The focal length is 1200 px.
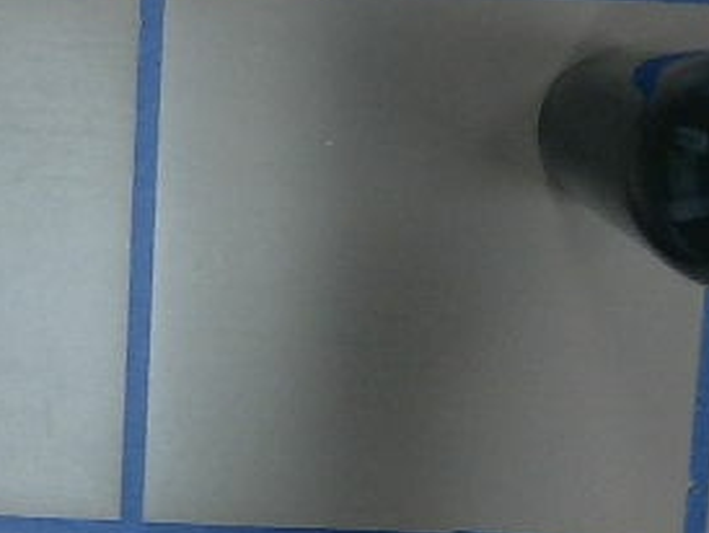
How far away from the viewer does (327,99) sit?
1.608 feet

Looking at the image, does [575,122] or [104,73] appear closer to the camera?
[575,122]

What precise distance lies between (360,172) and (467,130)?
47 mm

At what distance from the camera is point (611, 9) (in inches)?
19.22

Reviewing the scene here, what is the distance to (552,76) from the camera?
19.39 inches

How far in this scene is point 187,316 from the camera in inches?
19.91

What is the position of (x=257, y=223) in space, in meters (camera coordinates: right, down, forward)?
(-0.041, -0.018, 0.499)

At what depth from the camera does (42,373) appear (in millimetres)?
507

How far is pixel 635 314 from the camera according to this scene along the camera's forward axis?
1.688 feet

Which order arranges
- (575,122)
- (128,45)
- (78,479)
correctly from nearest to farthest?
(575,122) → (128,45) → (78,479)

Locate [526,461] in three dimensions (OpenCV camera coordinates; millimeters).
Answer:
(73, 82, 525)

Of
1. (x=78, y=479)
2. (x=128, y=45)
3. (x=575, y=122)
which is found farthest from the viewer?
(x=78, y=479)

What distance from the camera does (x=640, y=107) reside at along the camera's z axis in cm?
36.8

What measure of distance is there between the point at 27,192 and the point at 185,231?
68 millimetres

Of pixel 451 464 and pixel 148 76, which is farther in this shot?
pixel 451 464

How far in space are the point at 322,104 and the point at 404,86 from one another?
0.115 ft

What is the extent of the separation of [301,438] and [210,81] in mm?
156

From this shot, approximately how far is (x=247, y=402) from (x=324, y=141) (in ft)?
0.381

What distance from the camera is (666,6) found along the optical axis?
48.9 cm

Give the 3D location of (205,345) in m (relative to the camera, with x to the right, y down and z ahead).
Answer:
(-0.063, 0.033, 0.508)

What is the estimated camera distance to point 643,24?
49.0cm

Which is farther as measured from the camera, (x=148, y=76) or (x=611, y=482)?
(x=611, y=482)

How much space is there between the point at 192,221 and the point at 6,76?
0.098m
